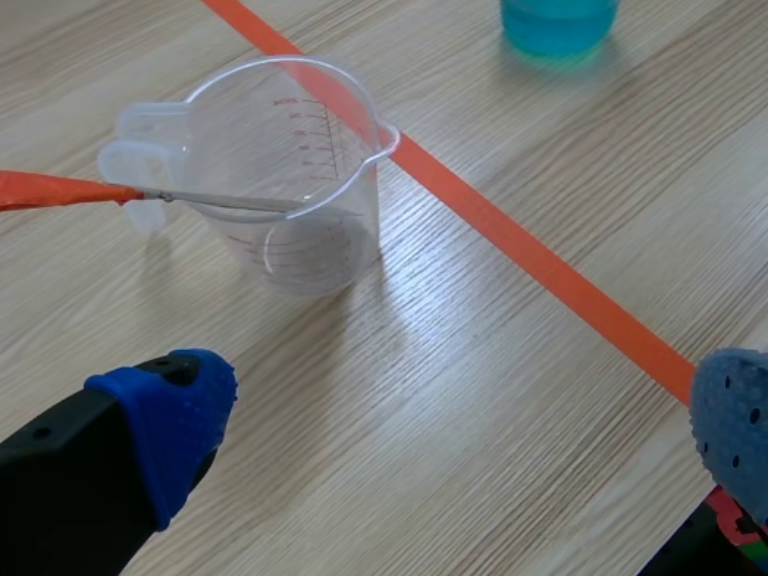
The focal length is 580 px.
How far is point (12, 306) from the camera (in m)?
0.31
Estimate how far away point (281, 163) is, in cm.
30.9
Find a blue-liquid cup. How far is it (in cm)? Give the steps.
Location: (551, 21)
Edge pixels: (502, 20), (613, 20)
Size in the image = 613 - 502 = 111 px
Physical size ~ 7.0 cm
Distance = focal length * physical size / size in the image = 580 * 7.0 / 111 = 36.6 cm
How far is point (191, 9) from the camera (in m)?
0.42
